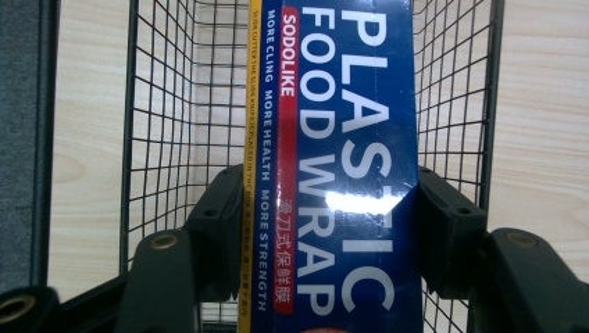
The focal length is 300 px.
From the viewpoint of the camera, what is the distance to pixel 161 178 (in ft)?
0.649

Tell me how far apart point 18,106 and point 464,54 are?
1125mm

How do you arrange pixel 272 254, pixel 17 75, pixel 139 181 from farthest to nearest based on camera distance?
pixel 17 75
pixel 139 181
pixel 272 254

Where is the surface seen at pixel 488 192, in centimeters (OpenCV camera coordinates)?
(7.9, 1.0, 12.2)

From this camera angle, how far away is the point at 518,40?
0.657 feet

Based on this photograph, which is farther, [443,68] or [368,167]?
[443,68]

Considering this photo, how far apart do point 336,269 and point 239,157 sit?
136 mm

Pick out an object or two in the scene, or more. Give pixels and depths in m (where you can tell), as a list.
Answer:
- black wire basket (172,104)
- plastic food wrap box (341,158): 0.081 m

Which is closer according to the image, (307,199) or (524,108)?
(307,199)

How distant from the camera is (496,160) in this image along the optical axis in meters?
0.204

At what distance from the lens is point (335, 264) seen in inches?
3.04

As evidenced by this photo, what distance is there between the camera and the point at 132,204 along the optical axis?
0.658ft

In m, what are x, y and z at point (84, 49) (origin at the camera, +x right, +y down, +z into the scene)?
(-0.137, -0.076, 0.194)

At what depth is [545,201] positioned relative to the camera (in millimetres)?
206

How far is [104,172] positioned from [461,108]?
0.242 meters

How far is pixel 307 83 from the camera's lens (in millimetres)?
83

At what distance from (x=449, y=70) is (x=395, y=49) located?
13.8 cm

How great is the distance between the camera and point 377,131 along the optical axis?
0.083 metres
